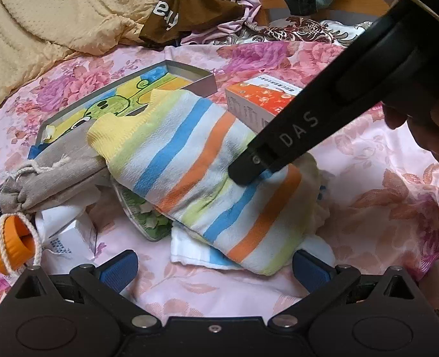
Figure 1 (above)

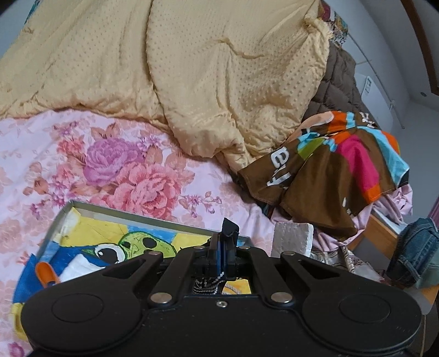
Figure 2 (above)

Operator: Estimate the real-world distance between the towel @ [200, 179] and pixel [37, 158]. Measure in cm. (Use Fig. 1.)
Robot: 17.1 cm
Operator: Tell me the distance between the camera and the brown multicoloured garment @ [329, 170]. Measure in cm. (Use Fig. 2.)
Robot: 43.8 cm
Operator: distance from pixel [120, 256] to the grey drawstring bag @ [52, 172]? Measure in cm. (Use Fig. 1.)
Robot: 11.0 cm
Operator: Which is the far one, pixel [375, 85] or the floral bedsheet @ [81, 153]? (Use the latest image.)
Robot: pixel [375, 85]
